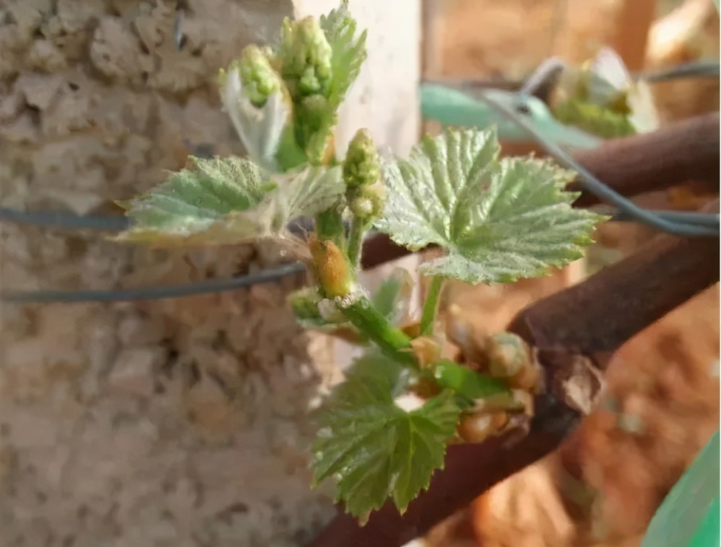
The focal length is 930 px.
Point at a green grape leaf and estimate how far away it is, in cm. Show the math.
Pixel: (482, 210)
Endpoints: (385, 181), (590, 240)
Size in the image = √((590 − 385)² + (240 − 181)²) = 213 px
Real size ≈ 4.3 cm
Distance from the camera = focal length × real size ÷ size in the image = 930 × 4.3 ÷ 213 = 18.8 cm
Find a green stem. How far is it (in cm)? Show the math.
Pixel: (380, 330)
Endpoints: (350, 303), (417, 364)
Size in the image = √((417 − 350)² + (364 − 303)²) = 91 px
Real size ≈ 1.7 cm
Distance from the camera = focal length × real size ÷ size in the image = 930 × 1.7 ÷ 91 = 17.4 cm
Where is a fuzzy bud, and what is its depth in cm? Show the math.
Pixel: (306, 58)
Endpoints: (301, 19), (310, 94)
Size in the image = √((310 − 301)² + (94 − 19)²) = 76 px
Real size ≈ 1.2 cm
Distance from the camera = focal length × real size ÷ size in the image = 930 × 1.2 ÷ 76 = 14.7 cm
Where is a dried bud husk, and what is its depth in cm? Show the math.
Pixel: (331, 268)
Endpoints: (316, 238), (344, 295)
Size in the image = √((344 − 316)² + (295 − 238)²) = 64 px
Real size ≈ 1.1 cm
Distance from the camera = focal length × real size ÷ size in the image = 930 × 1.1 ÷ 64 = 16.0 cm
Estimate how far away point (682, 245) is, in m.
0.231
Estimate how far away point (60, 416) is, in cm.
23.7
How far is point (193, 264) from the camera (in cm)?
23.4
